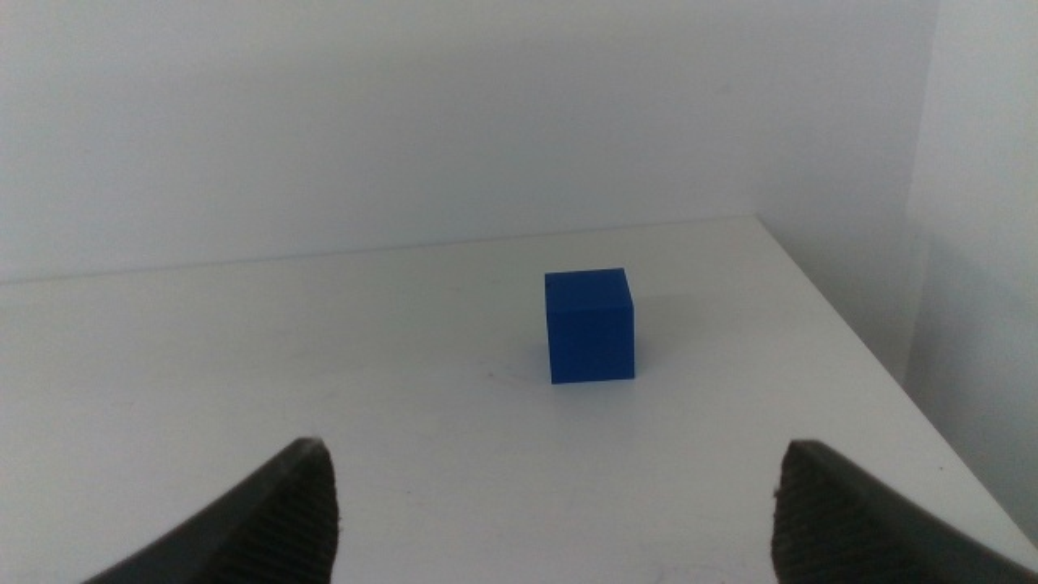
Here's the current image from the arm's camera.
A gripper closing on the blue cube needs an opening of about 5 cm.
